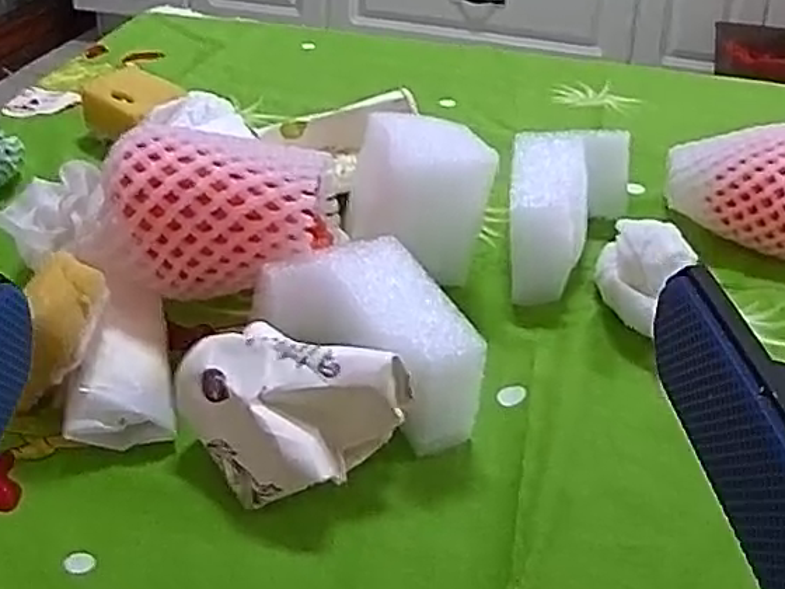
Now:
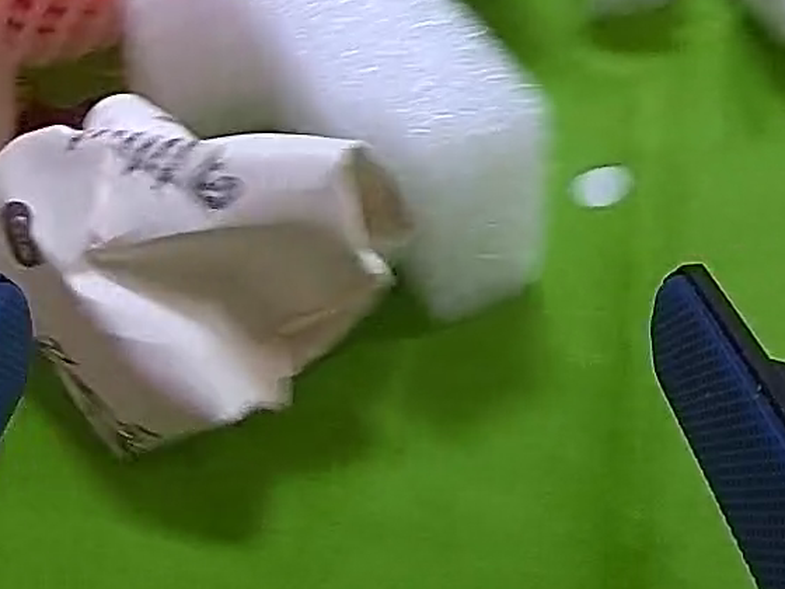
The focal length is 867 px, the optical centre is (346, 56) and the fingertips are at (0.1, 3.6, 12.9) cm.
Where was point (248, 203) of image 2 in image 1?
[344, 376]
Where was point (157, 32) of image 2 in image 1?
[280, 291]
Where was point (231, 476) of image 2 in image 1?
[309, 520]
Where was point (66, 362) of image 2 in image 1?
[229, 453]
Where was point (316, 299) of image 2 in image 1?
[365, 430]
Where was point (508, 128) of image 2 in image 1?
[465, 356]
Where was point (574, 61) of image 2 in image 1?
[502, 329]
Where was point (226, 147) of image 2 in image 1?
[332, 350]
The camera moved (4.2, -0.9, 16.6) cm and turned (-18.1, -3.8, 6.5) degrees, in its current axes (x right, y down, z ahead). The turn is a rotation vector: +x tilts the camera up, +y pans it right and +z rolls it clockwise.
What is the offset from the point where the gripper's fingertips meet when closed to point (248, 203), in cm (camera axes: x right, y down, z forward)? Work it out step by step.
Same point in image 1: (344, 376)
Lens distortion: small
Corrected for the turn = (344, 376) rotated by (18.1, 3.8, -6.5) degrees = (419, 85)
Shift in x = 419 - 248 = 171 px
Pixels from centre = 419 - 346 = 73 px
Depth = (focal length × move right - pixels from centre × move ahead) / shift = (867 × 4.2 - 73 × 16.6) / 171 = (3641.4 - 1211.8) / 171 = 2429.6 / 171 = 14.2 cm
Right of the camera = (x - centre x) × depth / focal length = (248 - 346) × 14.2 / 867 = -1.6 cm
Down from the camera = (y - centre y) × depth / focal length = (203 - 56) × 14.2 / 867 = 2.4 cm
Offset = (right, down, depth) - fingertips = (-1.6, 2.4, 14.2) - (0.1, 3.6, 12.9) = (-1.7, -1.2, 1.3) cm
If I closed now, would that point be between the fingertips? no
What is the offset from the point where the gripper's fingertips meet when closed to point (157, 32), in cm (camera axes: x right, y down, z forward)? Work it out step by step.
Same point in image 1: (280, 291)
Lens distortion: small
Corrected for the turn = (280, 291) rotated by (18.1, 3.8, -6.5) degrees = (350, 14)
Shift in x = 350 - 157 = 193 px
Pixels from centre = 350 - 346 = 4 px
Depth = (focal length × move right - pixels from centre × move ahead) / shift = (867 × 4.2 - 4 × 16.6) / 193 = (3641.4 - 66.4) / 193 = 3575 / 193 = 18.5 cm
Right of the camera = (x - centre x) × depth / focal length = (157 - 346) × 18.5 / 867 = -4.0 cm
Down from the camera = (y - centre y) × depth / focal length = (32 - 56) × 18.5 / 867 = -0.5 cm
Offset = (right, down, depth) - fingertips = (-4.0, -0.5, 18.5) - (0.1, 3.6, 12.9) = (-4.1, -4.1, 5.6) cm
If I closed now, would that point be between the fingertips? no
